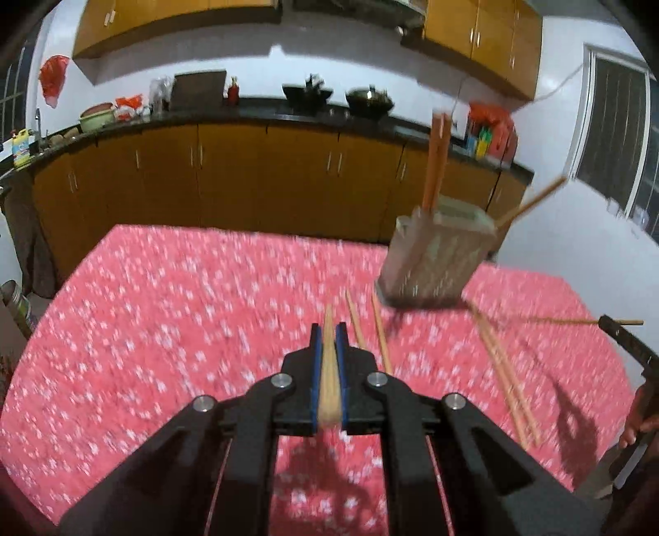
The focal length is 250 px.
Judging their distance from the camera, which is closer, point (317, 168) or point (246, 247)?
point (246, 247)

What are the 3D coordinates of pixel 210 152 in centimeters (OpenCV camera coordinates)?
(-64.8, -63.5, 116.9)

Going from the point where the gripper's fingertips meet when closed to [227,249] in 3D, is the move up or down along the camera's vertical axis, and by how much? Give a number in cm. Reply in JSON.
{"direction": "up", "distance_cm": 6.7}

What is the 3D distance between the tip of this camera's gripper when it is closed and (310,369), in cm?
4.5

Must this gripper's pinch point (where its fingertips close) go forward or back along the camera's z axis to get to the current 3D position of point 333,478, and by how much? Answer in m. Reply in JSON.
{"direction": "forward", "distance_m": 0.029}

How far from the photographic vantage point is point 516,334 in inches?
13.21

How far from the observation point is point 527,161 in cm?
145.4

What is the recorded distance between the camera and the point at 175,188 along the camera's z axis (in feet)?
4.116

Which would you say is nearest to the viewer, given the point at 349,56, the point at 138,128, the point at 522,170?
the point at 138,128

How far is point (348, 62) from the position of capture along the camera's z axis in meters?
1.368

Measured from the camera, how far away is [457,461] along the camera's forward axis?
0.046 m

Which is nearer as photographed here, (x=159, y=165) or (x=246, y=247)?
(x=246, y=247)

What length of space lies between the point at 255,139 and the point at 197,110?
0.576 m

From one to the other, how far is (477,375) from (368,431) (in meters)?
0.280

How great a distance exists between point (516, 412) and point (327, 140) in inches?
53.42

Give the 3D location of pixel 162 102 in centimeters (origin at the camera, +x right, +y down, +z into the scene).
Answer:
(-122.5, -121.9, 124.7)

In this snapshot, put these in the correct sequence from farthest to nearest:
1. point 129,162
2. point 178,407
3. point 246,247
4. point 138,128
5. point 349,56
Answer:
1. point 349,56
2. point 129,162
3. point 138,128
4. point 246,247
5. point 178,407

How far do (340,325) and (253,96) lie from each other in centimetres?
190.8

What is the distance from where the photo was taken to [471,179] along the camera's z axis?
1441mm

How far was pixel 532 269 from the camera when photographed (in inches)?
59.06

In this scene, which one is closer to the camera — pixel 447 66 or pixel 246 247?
pixel 246 247

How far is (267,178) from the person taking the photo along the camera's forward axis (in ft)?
4.345

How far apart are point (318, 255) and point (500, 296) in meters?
0.365

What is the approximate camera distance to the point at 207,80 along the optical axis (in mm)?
1268

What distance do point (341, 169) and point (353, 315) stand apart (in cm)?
119.9

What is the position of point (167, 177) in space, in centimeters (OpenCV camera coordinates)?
(-95.0, -54.1, 119.6)

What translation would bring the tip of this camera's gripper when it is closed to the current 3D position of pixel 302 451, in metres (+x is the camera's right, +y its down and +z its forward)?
(-0.022, 0.123, 0.046)
